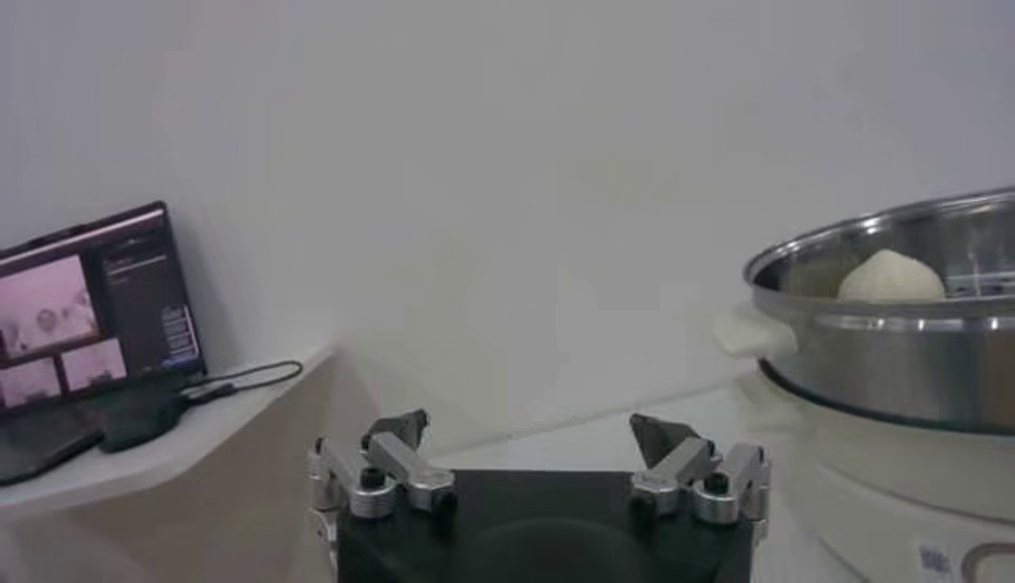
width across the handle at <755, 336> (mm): 56
